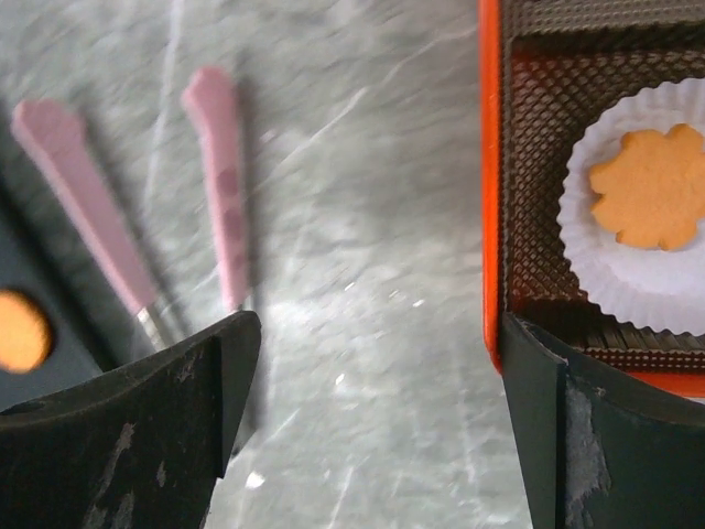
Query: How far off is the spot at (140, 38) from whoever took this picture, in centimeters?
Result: Somewhere near 20.7 cm.
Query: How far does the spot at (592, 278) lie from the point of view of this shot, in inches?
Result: Approximately 6.2 in.
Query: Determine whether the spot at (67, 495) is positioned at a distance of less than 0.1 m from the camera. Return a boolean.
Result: True
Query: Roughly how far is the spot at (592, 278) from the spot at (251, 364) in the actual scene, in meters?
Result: They're about 0.116 m apart.
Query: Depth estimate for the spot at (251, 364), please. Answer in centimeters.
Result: 14.6 cm from the camera.
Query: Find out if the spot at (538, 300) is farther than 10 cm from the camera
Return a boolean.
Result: True
